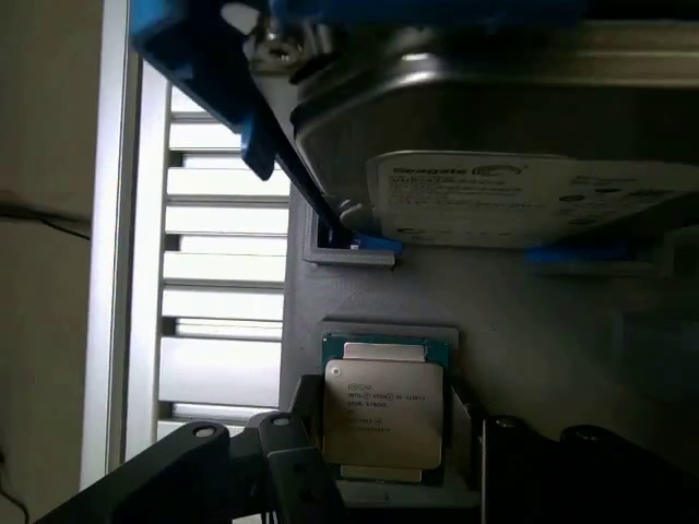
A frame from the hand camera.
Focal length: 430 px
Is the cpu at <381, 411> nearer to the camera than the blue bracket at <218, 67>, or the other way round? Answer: the blue bracket
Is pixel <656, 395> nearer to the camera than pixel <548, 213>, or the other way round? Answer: pixel <548, 213>
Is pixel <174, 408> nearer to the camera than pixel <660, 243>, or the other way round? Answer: pixel <660, 243>
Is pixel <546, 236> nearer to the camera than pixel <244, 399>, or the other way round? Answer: pixel <546, 236>
